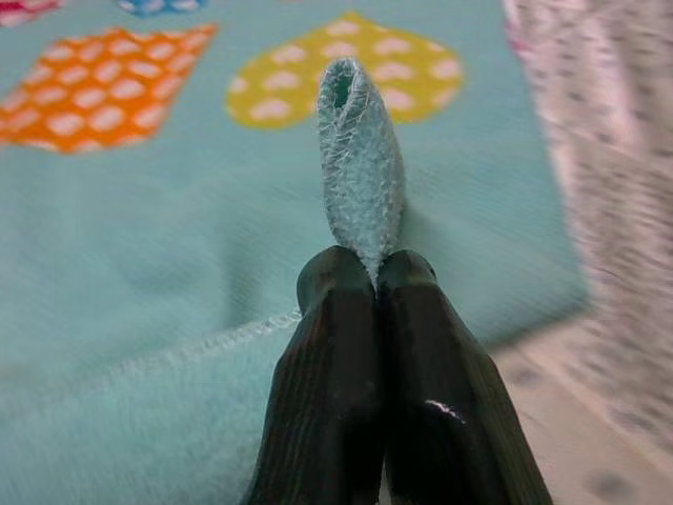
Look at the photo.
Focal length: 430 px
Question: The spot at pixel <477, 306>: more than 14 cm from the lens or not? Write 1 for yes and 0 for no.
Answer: 0

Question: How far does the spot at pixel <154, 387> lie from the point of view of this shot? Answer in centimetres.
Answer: 9.5 cm.

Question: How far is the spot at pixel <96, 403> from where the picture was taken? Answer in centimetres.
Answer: 9.3 cm.

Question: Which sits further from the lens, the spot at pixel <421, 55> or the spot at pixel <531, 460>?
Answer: The spot at pixel <421, 55>.

